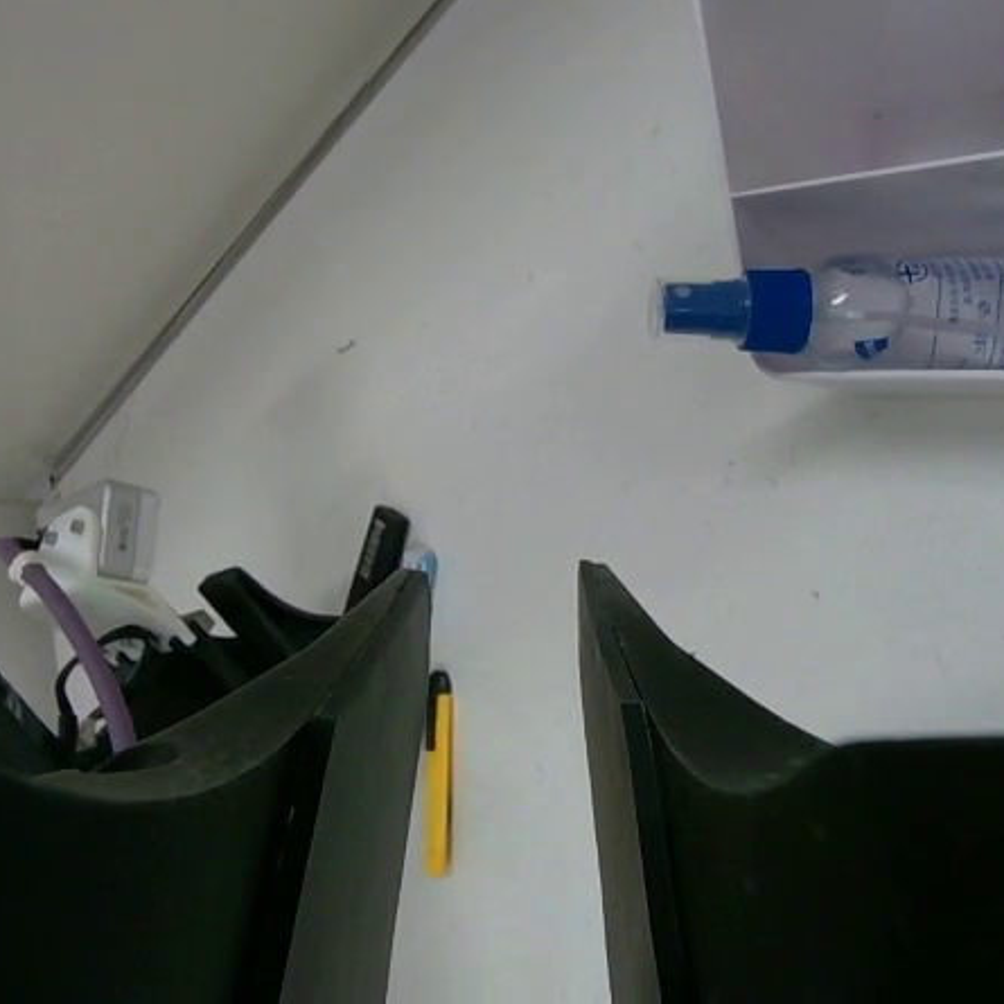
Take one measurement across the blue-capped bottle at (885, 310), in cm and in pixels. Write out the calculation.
True size: about 2.9 cm
Endpoints: (885, 258), (885, 368)
Size in the image = 368 - 258 = 110 px
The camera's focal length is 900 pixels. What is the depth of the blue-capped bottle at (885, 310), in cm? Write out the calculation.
Depth = focal length * true size / size in the image = 900 * 2.9 / 110 = 23.7 cm
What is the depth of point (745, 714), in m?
0.084
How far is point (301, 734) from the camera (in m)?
0.080
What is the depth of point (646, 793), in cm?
6.3
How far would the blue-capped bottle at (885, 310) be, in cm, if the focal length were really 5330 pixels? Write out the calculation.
Depth = focal length * true size / size in the image = 5330 * 2.9 / 110 = 140.5 cm
